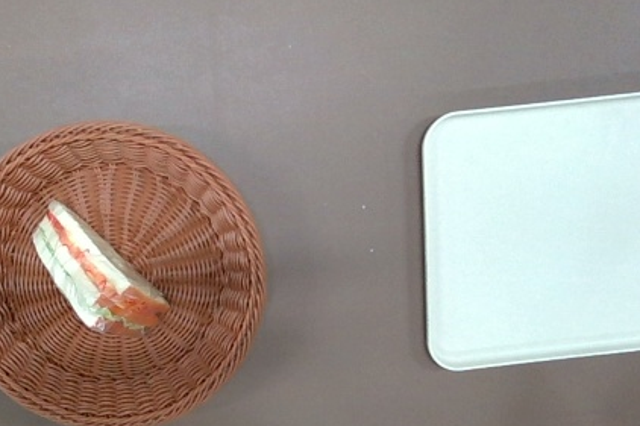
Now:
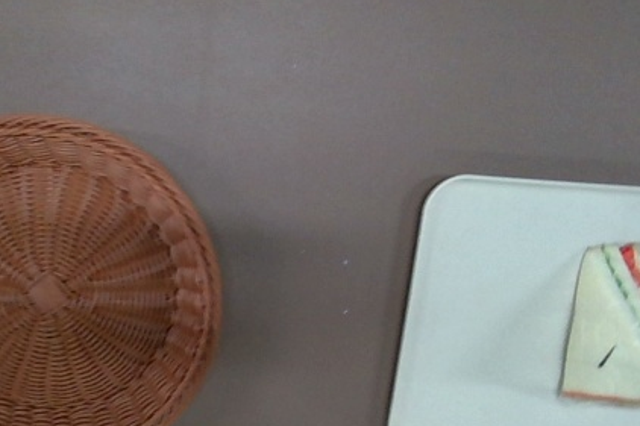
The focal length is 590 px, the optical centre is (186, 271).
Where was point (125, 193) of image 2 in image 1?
[164, 178]
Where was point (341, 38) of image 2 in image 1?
[325, 16]
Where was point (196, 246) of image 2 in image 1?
[234, 209]
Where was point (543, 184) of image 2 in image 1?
[524, 108]
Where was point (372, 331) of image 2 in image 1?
[398, 263]
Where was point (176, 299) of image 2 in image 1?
[223, 262]
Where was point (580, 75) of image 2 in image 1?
[536, 8]
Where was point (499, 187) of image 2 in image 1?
[486, 117]
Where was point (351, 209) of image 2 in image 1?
[360, 160]
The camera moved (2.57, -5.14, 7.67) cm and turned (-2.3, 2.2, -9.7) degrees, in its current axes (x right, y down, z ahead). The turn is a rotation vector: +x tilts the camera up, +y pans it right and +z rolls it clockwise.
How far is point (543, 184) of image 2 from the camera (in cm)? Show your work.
Match in image 1: (524, 108)
Lens distortion: small
With the camera's turn undone = (524, 108) rotated by (2.3, -2.2, 9.7) degrees = (522, 143)
Disparity in y = 143 - 184 = -41 px
Pixels from centre = 143 - 271 = -128 px
Depth = (focal length * move down - pixels from centre * move ahead) / disparity = (590 * (-5.14) - (-128) * 7.67) / (-41) = (-3032.6 - (-981.76)) / (-41) = -2050.84 / (-41) = 50.0 cm
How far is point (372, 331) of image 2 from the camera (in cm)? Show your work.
Match in image 1: (398, 263)
Lens distortion: small
With the camera's turn undone = (398, 263) rotated by (2.3, -2.2, 9.7) degrees = (373, 273)
Disparity in y = 273 - 331 = -58 px
Pixels from centre = 273 - 271 = 2 px
Depth = (focal length * move down - pixels from centre * move ahead) / disparity = (590 * (-5.14) - 2 * 7.67) / (-58) = (-3032.6 - 15.34) / (-58) = -3047.94 / (-58) = 52.6 cm
